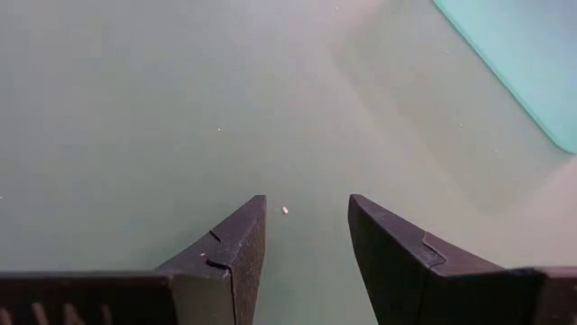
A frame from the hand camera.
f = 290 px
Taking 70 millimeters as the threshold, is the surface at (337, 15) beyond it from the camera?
yes

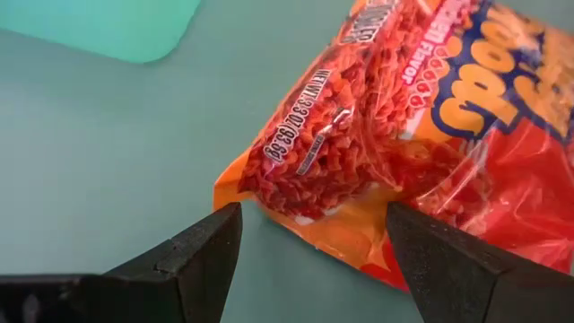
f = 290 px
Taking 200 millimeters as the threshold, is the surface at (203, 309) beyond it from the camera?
no

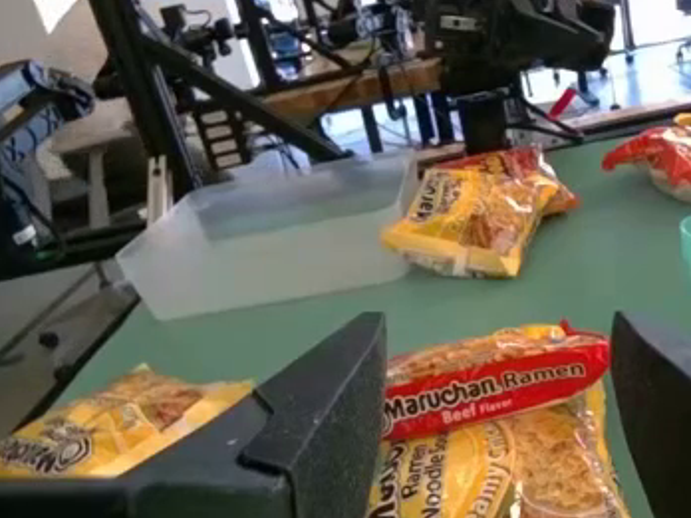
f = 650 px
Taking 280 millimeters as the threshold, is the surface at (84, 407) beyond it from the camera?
yes

